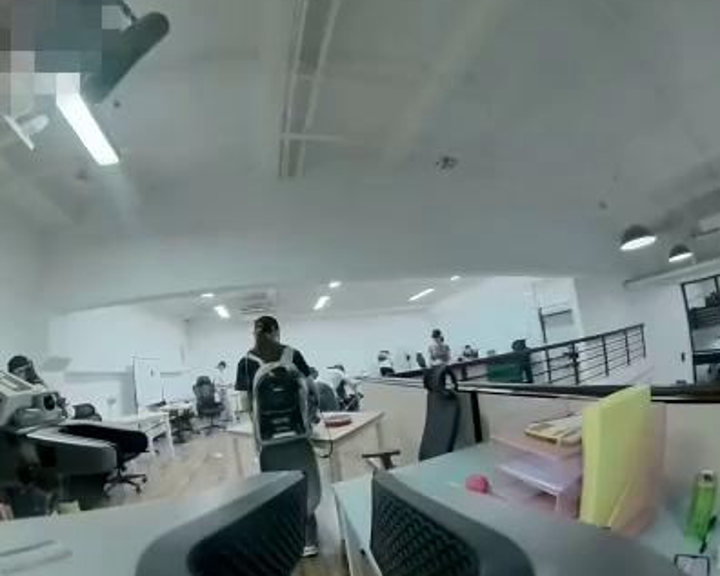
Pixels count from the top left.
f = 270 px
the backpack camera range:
1.33 m
